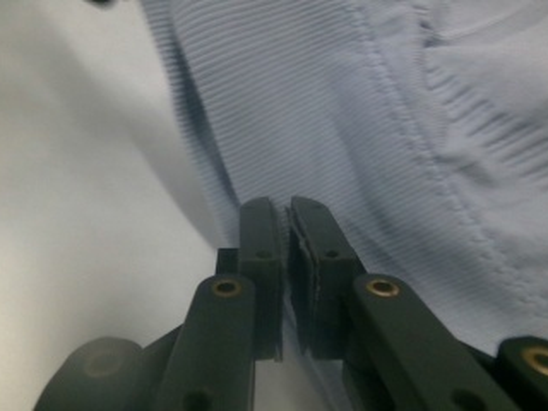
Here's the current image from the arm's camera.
The distance between the camera and the spot at (88, 201) comes out to 12.9 cm.
Of the spot at (88, 137) and the spot at (454, 190), the shallower in depth is the spot at (454, 190).
Of the spot at (189, 166) and the spot at (286, 223), nearest the camera position is the spot at (286, 223).
The spot at (543, 244) is at a depth of 9.6 cm.
The vector from the spot at (88, 201) to the spot at (189, 166) has a length of 3.8 cm.
